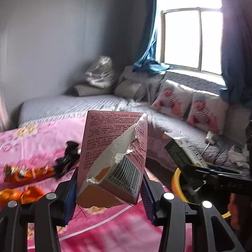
### Can you estimate how wide the torn pink box at pixel <114, 155> actually is? Tell me briefly.
49 mm wide.

### Distance of the torn pink box at pixel <114, 155> from the lens? Tell me briefly.
About 91 mm.

